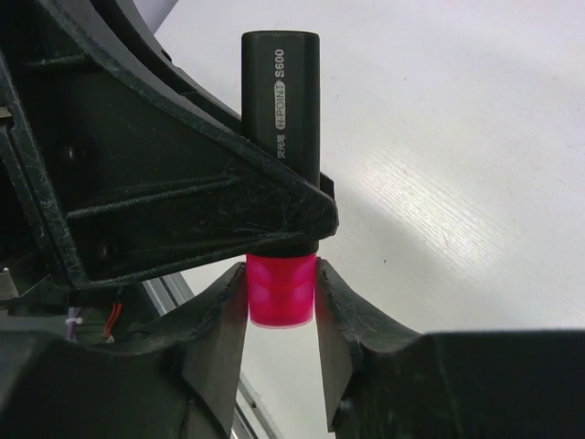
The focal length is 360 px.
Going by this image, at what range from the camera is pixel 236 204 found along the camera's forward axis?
113 mm

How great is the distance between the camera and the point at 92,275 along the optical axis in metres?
0.107

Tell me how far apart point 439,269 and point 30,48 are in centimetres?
28.4

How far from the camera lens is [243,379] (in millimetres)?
356

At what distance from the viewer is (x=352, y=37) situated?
38.0cm

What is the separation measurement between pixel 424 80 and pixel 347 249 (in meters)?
0.170

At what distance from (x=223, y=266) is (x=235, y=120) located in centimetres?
29.2

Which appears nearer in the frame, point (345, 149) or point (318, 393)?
point (318, 393)

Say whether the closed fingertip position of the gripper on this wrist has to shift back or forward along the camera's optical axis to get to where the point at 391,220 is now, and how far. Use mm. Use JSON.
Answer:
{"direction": "forward", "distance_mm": 169}

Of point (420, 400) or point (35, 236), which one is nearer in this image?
point (420, 400)

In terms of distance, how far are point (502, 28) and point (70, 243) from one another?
36.0 cm

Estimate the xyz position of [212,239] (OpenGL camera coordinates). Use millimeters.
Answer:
(-26, -5, -115)

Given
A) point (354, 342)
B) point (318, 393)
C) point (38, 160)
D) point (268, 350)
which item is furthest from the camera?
point (268, 350)

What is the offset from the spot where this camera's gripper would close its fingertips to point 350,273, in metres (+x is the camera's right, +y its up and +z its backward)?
(0.056, -0.027, -0.177)

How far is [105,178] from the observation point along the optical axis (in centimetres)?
10.4

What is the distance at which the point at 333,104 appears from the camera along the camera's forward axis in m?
0.374

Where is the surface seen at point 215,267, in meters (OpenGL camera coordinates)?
(-0.088, -0.051, -0.402)

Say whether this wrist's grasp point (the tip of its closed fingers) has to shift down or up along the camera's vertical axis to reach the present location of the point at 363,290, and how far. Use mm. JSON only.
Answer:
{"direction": "down", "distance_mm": 41}

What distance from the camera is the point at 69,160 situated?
0.320 feet

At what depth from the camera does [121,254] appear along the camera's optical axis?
0.364 ft

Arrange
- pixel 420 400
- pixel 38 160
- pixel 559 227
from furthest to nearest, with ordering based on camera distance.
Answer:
1. pixel 559 227
2. pixel 38 160
3. pixel 420 400

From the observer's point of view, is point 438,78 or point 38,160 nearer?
point 38,160

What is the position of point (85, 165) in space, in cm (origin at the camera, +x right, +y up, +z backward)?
(-5.9, 1.6, -10.1)

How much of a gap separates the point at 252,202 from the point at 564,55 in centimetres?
30.3

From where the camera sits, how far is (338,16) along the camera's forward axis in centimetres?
39.4

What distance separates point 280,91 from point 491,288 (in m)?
0.238

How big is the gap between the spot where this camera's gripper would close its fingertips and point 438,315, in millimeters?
187
